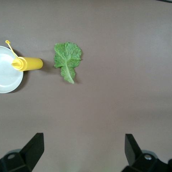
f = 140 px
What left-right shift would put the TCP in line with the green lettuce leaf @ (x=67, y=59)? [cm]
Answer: Something like 9.7 cm left.
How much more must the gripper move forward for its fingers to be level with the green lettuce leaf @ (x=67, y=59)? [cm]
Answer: 41.6 cm along the approach axis.
